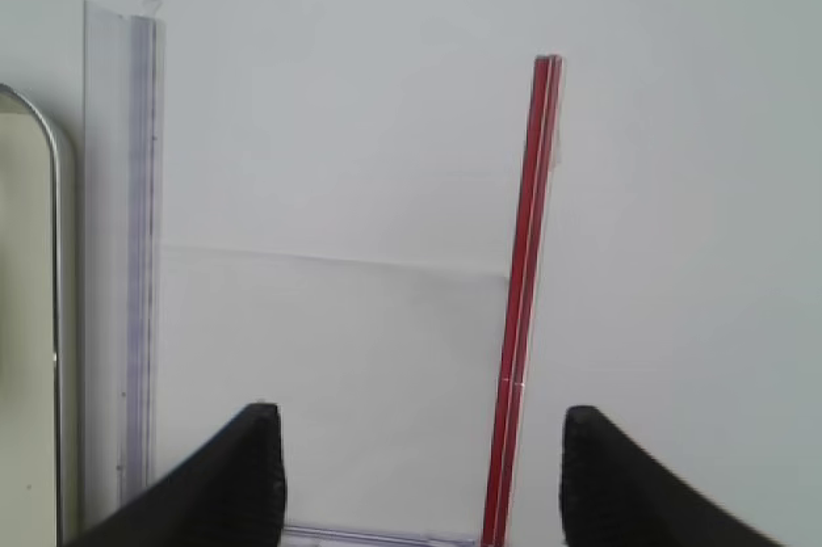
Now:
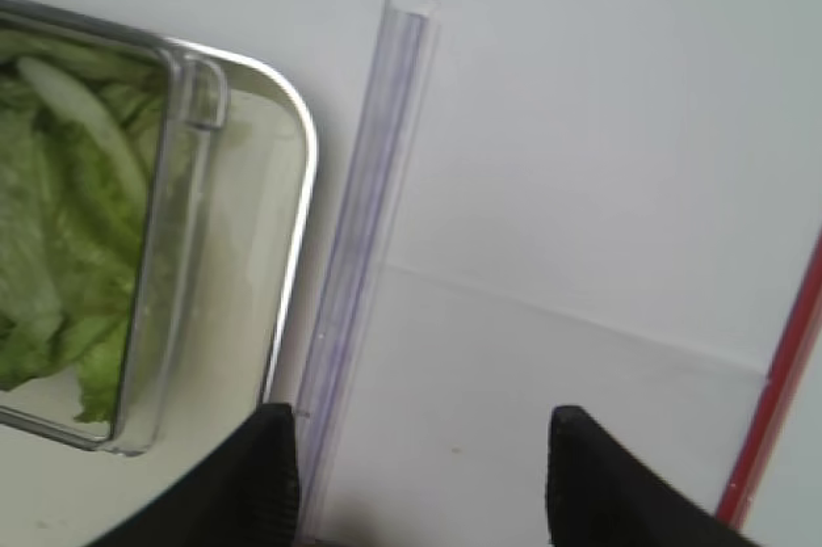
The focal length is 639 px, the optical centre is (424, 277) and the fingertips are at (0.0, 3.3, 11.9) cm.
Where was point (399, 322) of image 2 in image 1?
[186, 293]
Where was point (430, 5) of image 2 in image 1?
[151, 7]
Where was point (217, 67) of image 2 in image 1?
out of view
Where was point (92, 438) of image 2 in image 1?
out of view
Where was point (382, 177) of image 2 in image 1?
[144, 164]
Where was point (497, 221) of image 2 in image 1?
[252, 186]
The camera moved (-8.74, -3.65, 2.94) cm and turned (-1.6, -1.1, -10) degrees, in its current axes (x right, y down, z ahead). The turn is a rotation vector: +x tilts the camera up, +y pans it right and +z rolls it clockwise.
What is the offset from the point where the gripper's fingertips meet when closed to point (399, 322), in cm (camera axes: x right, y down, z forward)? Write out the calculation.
Match in image 1: (186, 293)
Lens distortion: small
Corrected for the turn = (186, 293) rotated by (1.6, 1.1, 10) degrees = (202, 235)
Shift in x = 202 - 399 = -197 px
Pixels from centre = 202 - 424 = -222 px
Depth = (focal length * move right - pixels from centre * move ahead) / shift = (639 * (-8.74) - (-222) * 2.94) / (-197) = (-5584.86 - (-652.68)) / (-197) = -4932.18 / (-197) = 25.0 cm
Right of the camera = (x - centre x) * depth / focal length = (399 - 424) * 25.0 / 639 = -1.0 cm
Down from the camera = (y - centre y) * depth / focal length = (322 - 277) * 25.0 / 639 = 1.8 cm
Offset = (right, down, depth) - fingertips = (-1.0, 1.8, 25.0) - (0.0, 3.3, 11.9) = (-1.0, -1.5, 13.1) cm
Would the fingertips close on that exact spot? no
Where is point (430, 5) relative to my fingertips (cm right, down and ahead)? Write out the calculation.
Match in image 1: (151, 7)
Lens distortion: small
Corrected for the turn = (151, 7) rotated by (1.6, 1.1, 10) degrees = (215, -55)
Shift in x = 215 - 430 = -215 px
Pixels from centre = 215 - 424 = -209 px
Depth = (focal length * move right - pixels from centre * move ahead) / shift = (639 * (-8.74) - (-209) * 2.94) / (-215) = (-5584.86 - (-614.46)) / (-215) = -4970.4 / (-215) = 23.1 cm
Right of the camera = (x - centre x) * depth / focal length = (430 - 424) * 23.1 / 639 = 0.2 cm
Down from the camera = (y - centre y) * depth / focal length = (5 - 277) * 23.1 / 639 = -9.8 cm
Offset = (right, down, depth) - fingertips = (0.2, -9.8, 23.1) - (0.0, 3.3, 11.9) = (0.2, -13.1, 11.2) cm
Would the fingertips close on that exact spot? no
